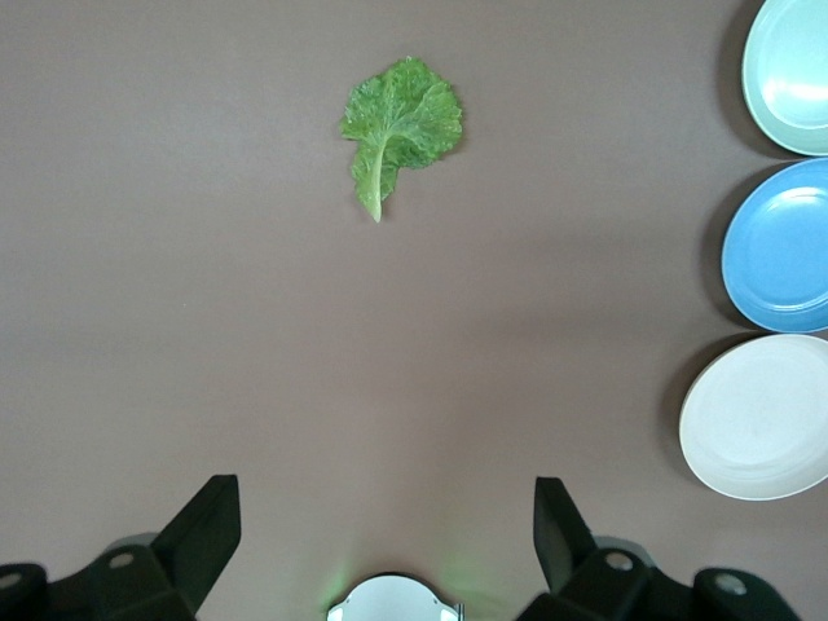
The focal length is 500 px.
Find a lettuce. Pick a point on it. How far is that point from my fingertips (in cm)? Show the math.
Where the fingertips would meet: at (386, 505), depth ≈ 16.4 cm
Lettuce: at (404, 113), depth ≈ 53.7 cm
Ahead = object depth - fingertip depth = 53.7 - 16.4 = 37.3 cm
Right of the fingertips ≈ -0.5 cm
Down from the fingertips ≈ -28.0 cm
Distance = √(ahead² + right² + down²) = √(37.3² + (-0.5)² + (-28.0)²) = 46.6 cm
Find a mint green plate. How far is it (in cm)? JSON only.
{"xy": [785, 51], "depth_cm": 51.6}
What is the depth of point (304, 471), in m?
0.670
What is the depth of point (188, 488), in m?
0.681
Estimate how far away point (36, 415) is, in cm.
65.7
